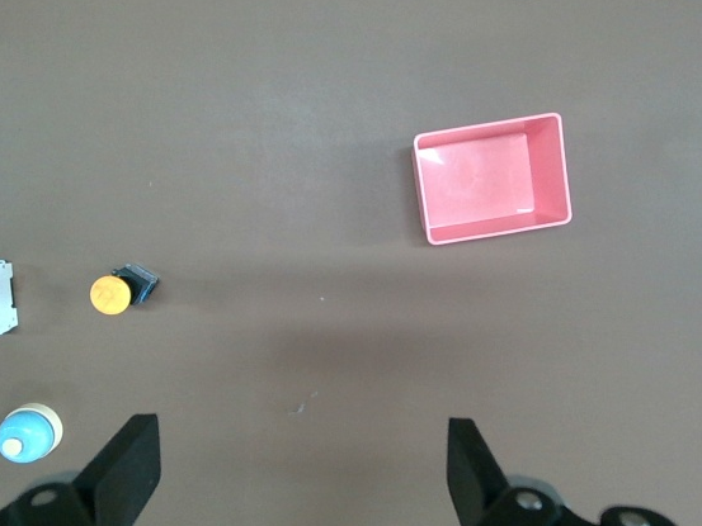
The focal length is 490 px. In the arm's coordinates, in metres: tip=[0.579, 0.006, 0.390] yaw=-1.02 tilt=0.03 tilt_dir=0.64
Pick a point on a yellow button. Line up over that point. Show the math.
Yellow button: at (111, 294)
Where the gripper would land: (328, 273)
Error right in the image: about -0.211 m
Error up in the image: about -0.008 m
Image right, in the arm's axes = (cos(yaw), sin(yaw)) = (cos(-1.02), sin(-1.02)) = (0.523, -0.852)
Image up, in the arm's axes = (-sin(yaw), cos(yaw)) = (0.852, 0.523)
Move = error right * image right + error up * image up = -0.211 * (0.523, -0.852) + (-0.008) * (0.852, 0.523) = (-0.117, 0.176) m
Target = tip + move = (0.579, 0.006) + (-0.117, 0.176) = (0.462, 0.182) m
Length of the move = sqrt((-0.117)^2 + 0.176^2) = 0.211 m
Lined up to begin with (within 0.02 m)? 0.211 >= 0.02, so no
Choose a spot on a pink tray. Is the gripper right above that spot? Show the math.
Pink tray: at (491, 179)
Where the gripper would land: (328, 273)
Error right in the image: about 0.182 m
Error up in the image: about 0.104 m
Image right, in the arm's axes = (cos(yaw), sin(yaw)) = (cos(-1.02), sin(-1.02)) = (0.523, -0.852)
Image up, in the arm's axes = (-sin(yaw), cos(yaw)) = (0.852, 0.523)
Move = error right * image right + error up * image up = 0.182 * (0.523, -0.852) + 0.104 * (0.852, 0.523) = (0.184, -0.101) m
Target = tip + move = (0.579, 0.006) + (0.184, -0.101) = (0.763, -0.095) m
Length of the move = sqrt(0.184^2 + (-0.101)^2) = 0.210 m
Lined up (within 0.02 m)? 0.210 >= 0.02, so no
